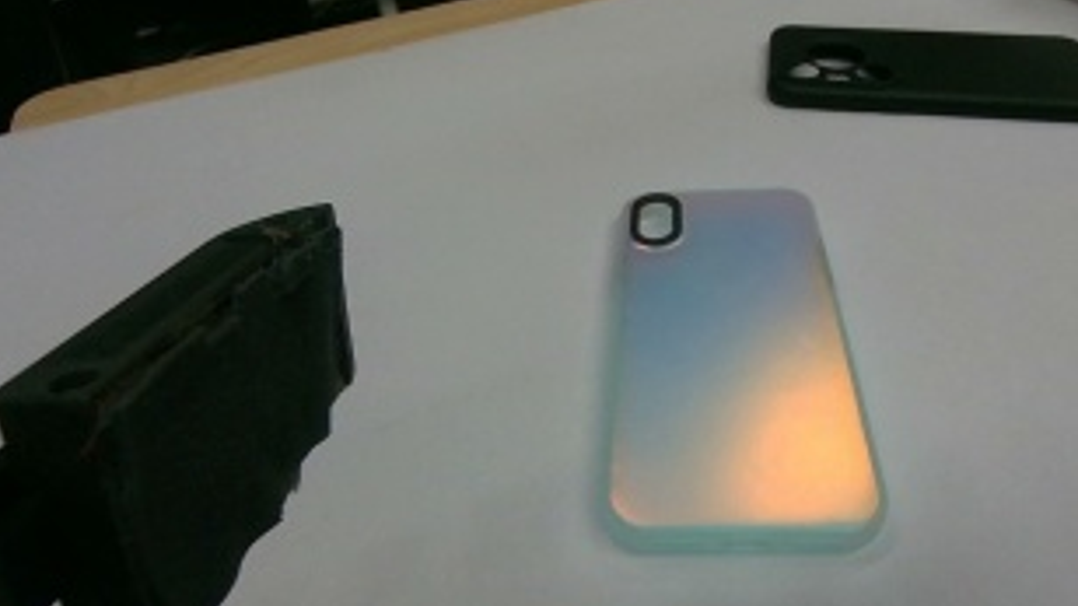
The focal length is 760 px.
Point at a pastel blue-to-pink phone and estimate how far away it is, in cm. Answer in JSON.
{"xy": [740, 474], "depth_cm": 21.1}
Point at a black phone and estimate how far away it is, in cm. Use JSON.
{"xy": [901, 71], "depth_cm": 37.6}
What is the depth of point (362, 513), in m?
0.206
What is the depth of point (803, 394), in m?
0.232
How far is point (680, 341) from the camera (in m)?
0.252
